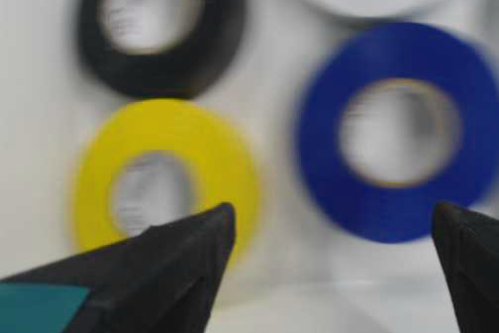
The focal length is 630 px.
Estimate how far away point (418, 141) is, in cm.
22.0
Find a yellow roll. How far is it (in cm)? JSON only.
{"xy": [162, 181], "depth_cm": 25.3}
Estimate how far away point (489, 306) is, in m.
0.134
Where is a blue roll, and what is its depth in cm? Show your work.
Pixel: (400, 128)
Edge pixels: (309, 191), (489, 68)
Apparent size = sqrt((489 - 309)^2 + (191 - 68)^2) = 218 px
True size: about 7.1 cm
Depth = focal length * true size / apparent size = 630 * 7.1 / 218 = 20.5 cm
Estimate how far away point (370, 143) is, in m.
0.225
